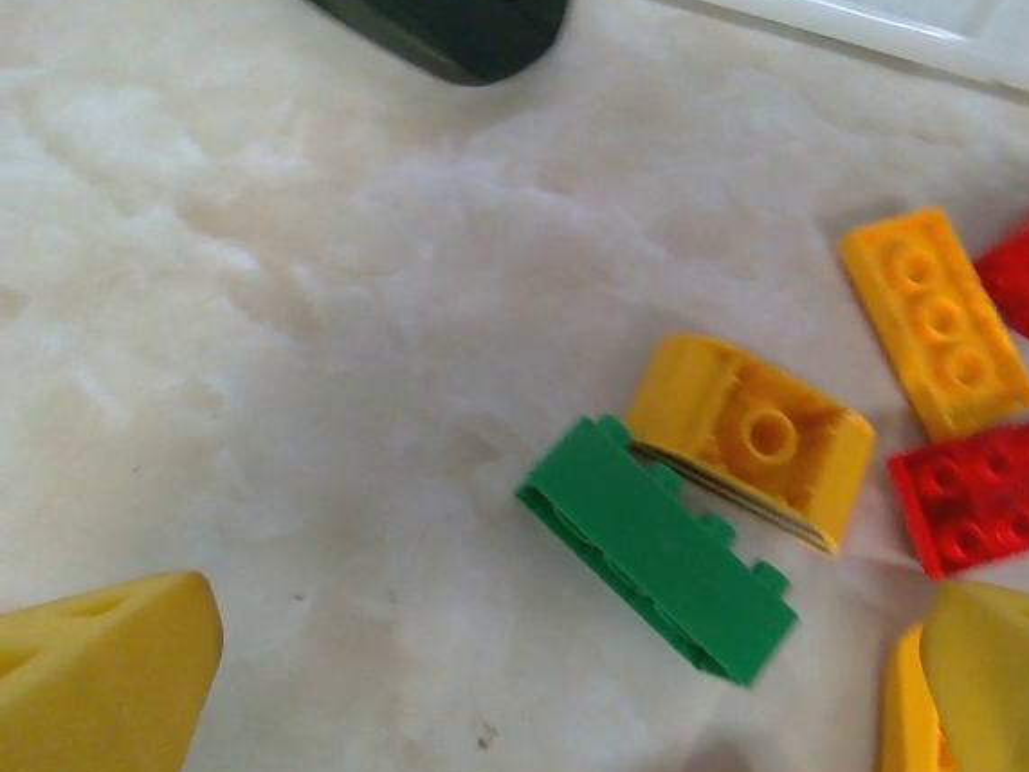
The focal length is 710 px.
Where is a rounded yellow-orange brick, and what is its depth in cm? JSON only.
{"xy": [757, 441], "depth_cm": 17.5}
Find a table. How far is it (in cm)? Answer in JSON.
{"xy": [271, 330], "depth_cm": 18.1}
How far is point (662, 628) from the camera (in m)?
0.168
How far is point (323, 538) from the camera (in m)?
0.168
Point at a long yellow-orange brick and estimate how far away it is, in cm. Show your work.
Pixel: (937, 323)
Endpoints: (883, 349), (986, 296)
Apparent span = sqrt((986 - 883)^2 + (349 - 296)^2) = 116 px
Real span: about 3.4 cm
Depth = focal length * real span / apparent span = 710 * 3.4 / 116 = 20.8 cm
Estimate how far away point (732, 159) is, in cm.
21.9
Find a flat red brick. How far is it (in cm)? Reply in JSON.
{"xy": [1013, 491], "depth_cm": 17.9}
